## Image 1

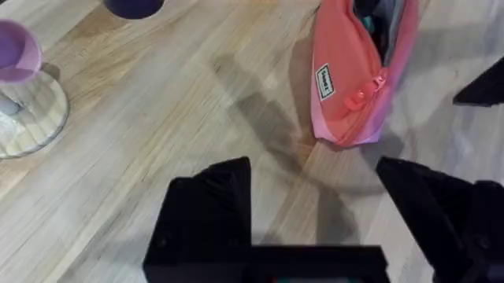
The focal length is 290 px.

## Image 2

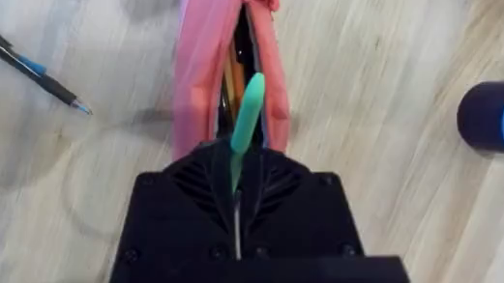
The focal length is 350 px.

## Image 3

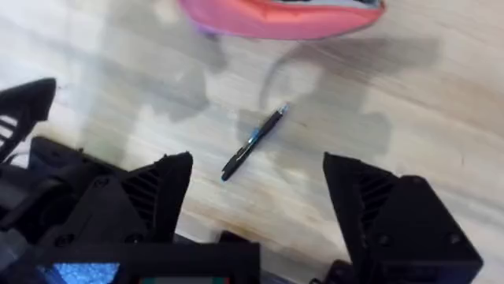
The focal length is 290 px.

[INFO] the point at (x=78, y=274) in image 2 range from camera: 34.8 cm
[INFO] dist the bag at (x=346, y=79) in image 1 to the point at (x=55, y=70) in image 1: 31.6 cm
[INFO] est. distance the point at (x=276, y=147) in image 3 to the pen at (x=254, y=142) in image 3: 3.2 cm
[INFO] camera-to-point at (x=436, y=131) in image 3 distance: 35.6 cm
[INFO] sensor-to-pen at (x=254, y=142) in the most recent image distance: 39.3 cm
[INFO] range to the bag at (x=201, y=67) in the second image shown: 25.4 cm
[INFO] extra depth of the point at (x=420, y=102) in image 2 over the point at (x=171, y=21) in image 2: 5.2 cm
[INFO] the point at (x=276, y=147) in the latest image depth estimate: 39.7 cm
